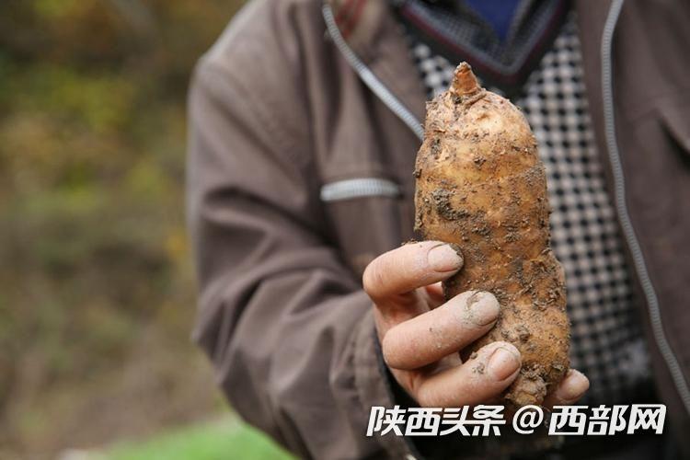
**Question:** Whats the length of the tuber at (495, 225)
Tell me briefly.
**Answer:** That's around 17.5 centimeters.

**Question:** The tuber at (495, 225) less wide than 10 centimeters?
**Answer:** Yes

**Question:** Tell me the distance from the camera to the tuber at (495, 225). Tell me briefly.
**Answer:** I'd say 61.9 centimeters.

